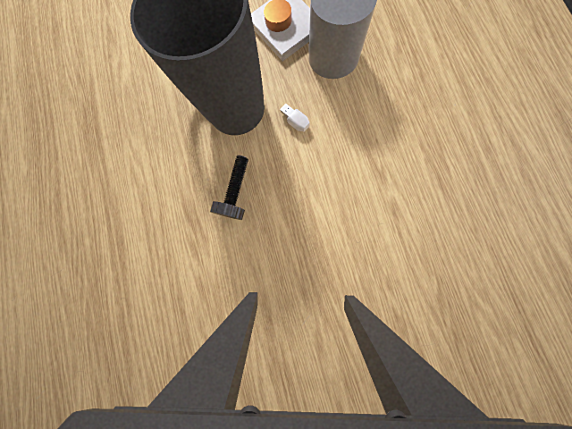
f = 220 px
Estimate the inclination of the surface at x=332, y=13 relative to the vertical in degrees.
around 90 degrees

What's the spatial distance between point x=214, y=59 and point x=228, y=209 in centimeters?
around 10.2 cm

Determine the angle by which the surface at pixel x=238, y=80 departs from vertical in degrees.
around 3 degrees

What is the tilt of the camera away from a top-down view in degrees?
around 9 degrees

